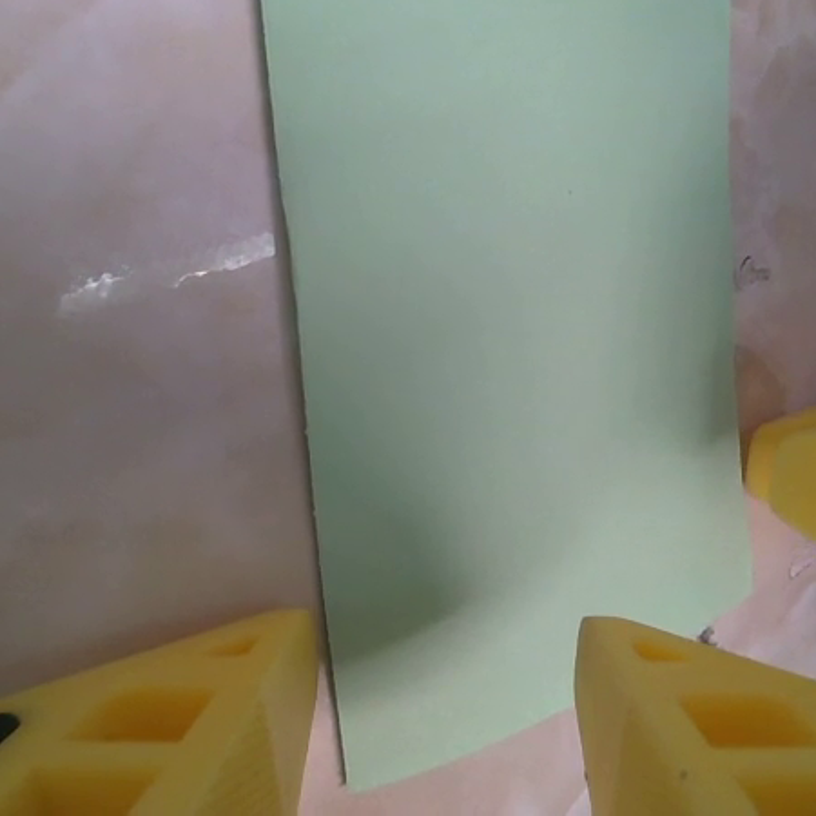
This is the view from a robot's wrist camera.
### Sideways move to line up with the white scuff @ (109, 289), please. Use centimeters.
Left: 3.7 cm.

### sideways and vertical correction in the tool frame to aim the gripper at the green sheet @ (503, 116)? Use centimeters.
Right: 0.8 cm and up: 6.1 cm.

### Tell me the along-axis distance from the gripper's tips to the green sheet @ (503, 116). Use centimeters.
4.6 cm.

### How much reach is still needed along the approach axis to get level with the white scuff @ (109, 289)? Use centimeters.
0.5 cm.

